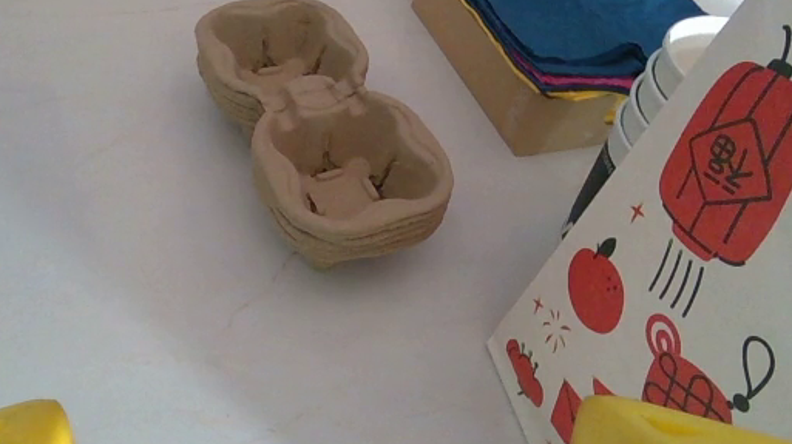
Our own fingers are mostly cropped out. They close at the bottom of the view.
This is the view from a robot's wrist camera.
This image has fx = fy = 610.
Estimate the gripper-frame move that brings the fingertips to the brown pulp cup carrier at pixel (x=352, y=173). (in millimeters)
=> 23 right, then 78 down, then 289 forward
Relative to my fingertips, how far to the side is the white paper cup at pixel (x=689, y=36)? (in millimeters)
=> 184 right
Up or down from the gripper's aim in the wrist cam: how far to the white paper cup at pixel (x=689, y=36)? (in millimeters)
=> 18 up
